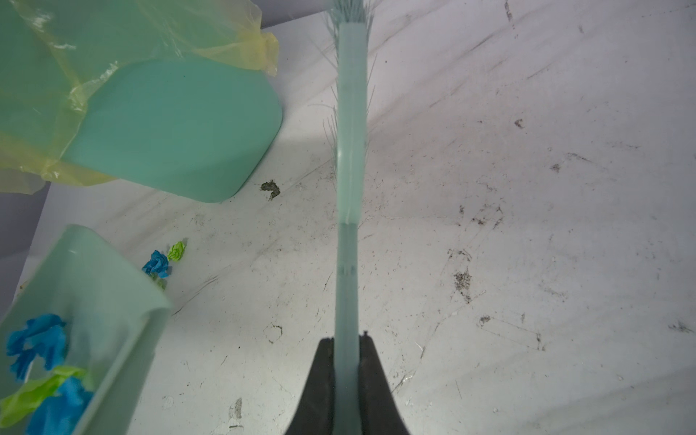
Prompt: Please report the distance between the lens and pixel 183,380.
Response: 0.303 metres

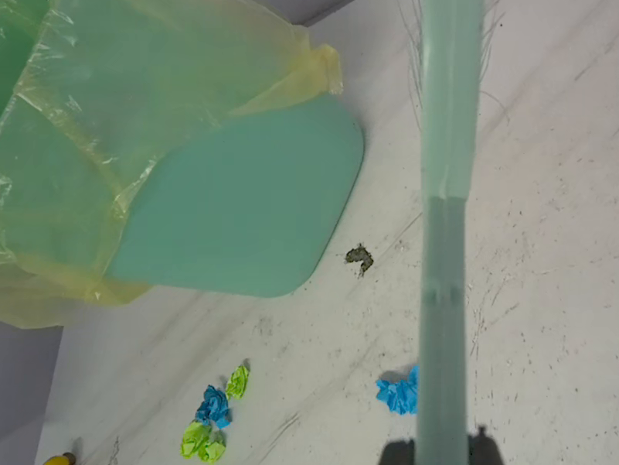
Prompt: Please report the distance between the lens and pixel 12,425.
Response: 0.808 metres

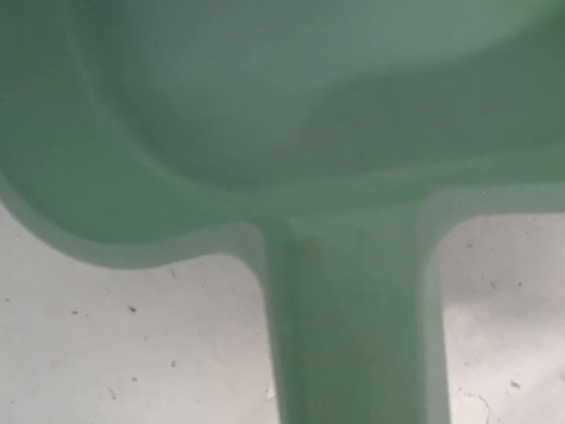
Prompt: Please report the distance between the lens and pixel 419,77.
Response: 0.104 metres

